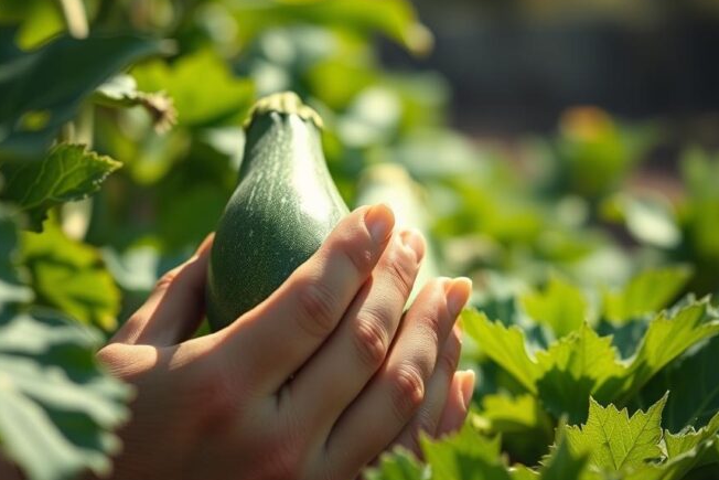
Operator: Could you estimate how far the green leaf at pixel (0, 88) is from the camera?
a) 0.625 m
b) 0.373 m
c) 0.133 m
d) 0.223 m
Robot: a) 0.625 m
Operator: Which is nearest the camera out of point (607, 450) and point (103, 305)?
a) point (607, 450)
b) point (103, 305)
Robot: a) point (607, 450)
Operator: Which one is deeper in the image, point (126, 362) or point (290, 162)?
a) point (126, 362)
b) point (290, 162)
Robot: b) point (290, 162)
